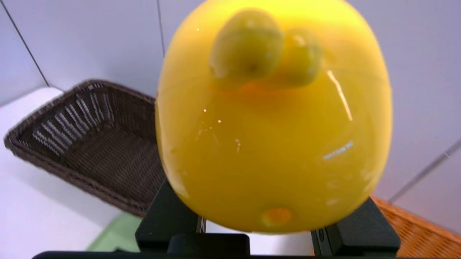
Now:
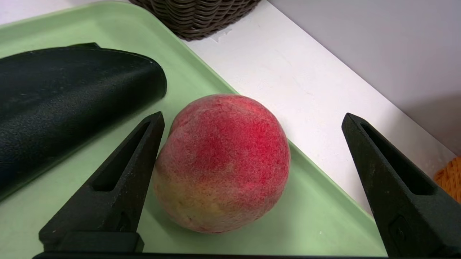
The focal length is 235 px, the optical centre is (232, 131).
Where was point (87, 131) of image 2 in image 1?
out of view
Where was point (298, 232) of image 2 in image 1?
out of view
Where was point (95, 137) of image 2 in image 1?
out of view
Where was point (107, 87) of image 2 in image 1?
out of view
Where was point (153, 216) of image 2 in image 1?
out of view
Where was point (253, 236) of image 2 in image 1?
out of view
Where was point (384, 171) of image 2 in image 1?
on the gripper
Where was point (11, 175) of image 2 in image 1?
out of view
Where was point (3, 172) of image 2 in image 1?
out of view
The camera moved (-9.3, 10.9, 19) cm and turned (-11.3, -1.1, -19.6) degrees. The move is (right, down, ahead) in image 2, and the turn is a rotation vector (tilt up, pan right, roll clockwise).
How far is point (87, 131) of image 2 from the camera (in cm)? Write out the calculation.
Match in image 1: out of view, so can't triangulate
Depth by eye ≈ 12.6 cm
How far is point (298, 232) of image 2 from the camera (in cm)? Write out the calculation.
Match in image 1: out of view, so can't triangulate
Depth by eye ≈ 16.1 cm
